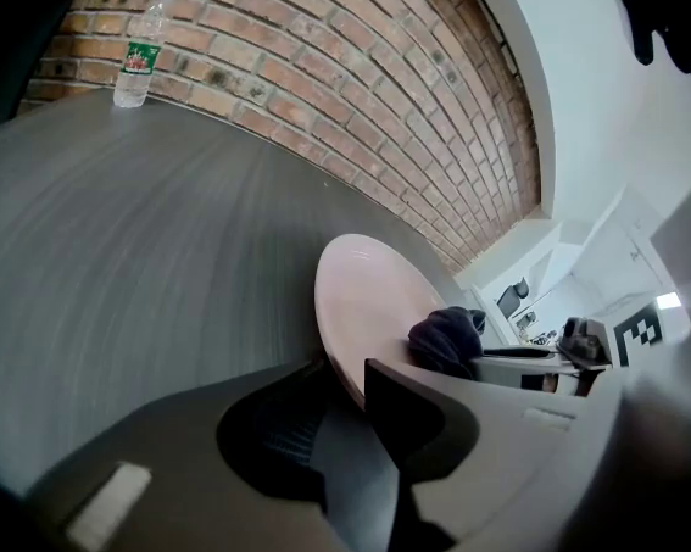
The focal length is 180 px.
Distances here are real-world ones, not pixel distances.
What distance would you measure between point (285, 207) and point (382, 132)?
0.390 meters

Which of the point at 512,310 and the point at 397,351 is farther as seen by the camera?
the point at 512,310

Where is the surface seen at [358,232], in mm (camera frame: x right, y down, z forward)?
(25, -83, 340)

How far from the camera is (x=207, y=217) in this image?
14.5 cm

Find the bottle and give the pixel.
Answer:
(138,51)

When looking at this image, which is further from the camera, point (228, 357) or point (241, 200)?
point (241, 200)

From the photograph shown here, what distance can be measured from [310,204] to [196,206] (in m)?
0.177

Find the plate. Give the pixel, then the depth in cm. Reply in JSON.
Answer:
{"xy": [368, 289], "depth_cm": 19.9}

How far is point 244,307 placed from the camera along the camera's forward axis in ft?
0.403

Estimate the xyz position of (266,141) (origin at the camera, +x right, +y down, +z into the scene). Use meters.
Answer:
(-0.187, -0.317, 0.356)

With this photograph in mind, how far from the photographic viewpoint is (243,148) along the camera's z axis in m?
0.270

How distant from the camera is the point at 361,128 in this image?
15.75 inches

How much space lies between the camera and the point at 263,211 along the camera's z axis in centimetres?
20.2

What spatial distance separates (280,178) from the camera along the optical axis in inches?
11.17

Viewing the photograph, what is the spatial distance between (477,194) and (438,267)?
431 mm

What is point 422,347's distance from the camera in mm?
170

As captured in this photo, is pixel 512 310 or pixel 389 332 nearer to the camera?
pixel 389 332

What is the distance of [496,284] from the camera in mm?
1091

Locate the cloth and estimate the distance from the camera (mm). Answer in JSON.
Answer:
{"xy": [444, 338], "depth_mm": 162}

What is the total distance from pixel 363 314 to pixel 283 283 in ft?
0.264
